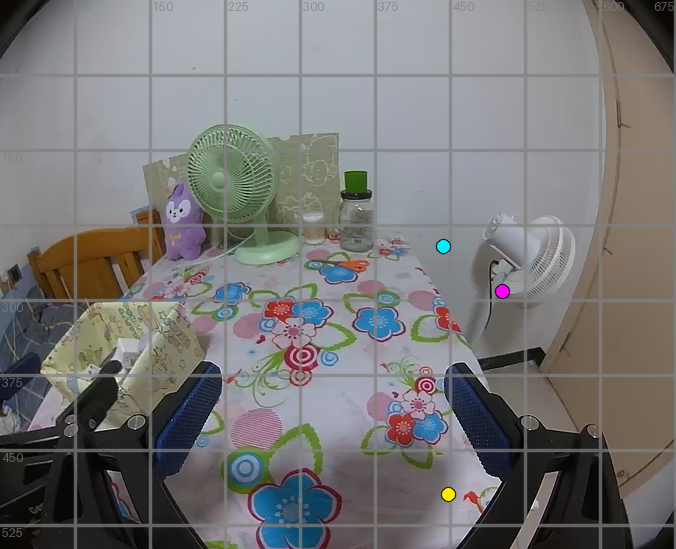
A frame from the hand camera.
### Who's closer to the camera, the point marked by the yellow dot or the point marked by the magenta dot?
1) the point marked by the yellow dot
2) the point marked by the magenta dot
1)

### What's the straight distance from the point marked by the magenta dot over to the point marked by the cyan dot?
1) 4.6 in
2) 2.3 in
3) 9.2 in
3)

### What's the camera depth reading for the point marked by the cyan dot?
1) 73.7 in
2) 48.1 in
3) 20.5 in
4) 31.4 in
4)

